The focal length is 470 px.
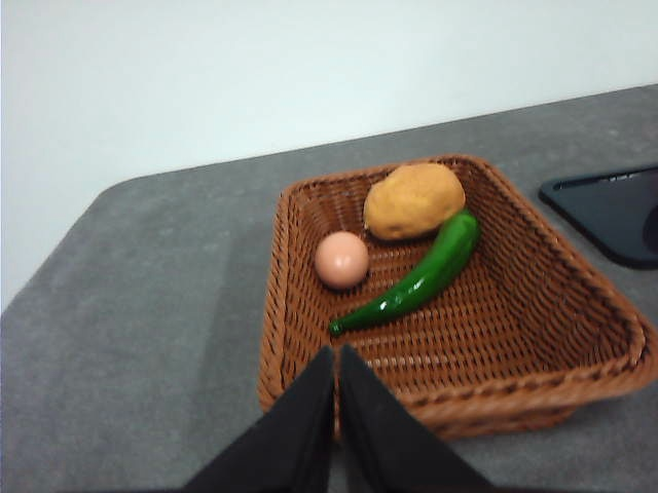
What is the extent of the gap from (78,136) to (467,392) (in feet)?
2.25

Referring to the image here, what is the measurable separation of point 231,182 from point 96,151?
221 mm

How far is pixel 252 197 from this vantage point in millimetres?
600

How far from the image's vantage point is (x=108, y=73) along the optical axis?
652 mm

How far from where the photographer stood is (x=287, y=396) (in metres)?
0.09

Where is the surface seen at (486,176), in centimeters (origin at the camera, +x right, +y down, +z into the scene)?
(13.0, -6.2, 40.7)

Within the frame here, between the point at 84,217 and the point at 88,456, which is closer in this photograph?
the point at 88,456

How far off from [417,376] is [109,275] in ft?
1.12

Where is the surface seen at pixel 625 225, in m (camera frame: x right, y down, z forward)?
(0.254, -0.019, 0.414)

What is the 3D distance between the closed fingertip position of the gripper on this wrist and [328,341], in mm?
203

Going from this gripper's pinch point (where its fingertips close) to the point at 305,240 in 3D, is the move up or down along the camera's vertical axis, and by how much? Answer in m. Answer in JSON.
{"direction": "up", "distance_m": 0.035}

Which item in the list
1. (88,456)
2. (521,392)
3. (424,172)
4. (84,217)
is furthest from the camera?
(84,217)

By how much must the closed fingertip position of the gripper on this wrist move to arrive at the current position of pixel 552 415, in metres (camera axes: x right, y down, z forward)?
(0.111, 0.058, 0.120)

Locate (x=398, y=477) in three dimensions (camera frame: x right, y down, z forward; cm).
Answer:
(0.9, 3.4, 6.8)

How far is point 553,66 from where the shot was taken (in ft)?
2.39

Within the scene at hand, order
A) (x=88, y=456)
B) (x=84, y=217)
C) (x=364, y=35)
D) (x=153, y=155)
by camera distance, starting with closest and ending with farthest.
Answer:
(x=88, y=456)
(x=84, y=217)
(x=364, y=35)
(x=153, y=155)

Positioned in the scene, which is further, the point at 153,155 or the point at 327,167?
the point at 153,155

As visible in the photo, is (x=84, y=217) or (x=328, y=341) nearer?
(x=328, y=341)

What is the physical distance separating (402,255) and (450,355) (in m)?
0.12

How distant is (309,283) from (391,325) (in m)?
0.07

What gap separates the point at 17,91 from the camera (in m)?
0.65

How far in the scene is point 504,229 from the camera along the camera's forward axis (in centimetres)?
36.1

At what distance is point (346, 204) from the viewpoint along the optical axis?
46.0 cm

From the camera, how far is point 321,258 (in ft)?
1.19

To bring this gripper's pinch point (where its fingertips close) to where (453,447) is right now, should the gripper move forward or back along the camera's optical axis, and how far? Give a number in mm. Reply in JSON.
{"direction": "forward", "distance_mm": 135}

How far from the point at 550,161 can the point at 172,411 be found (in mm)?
492

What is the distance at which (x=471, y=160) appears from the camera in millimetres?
436
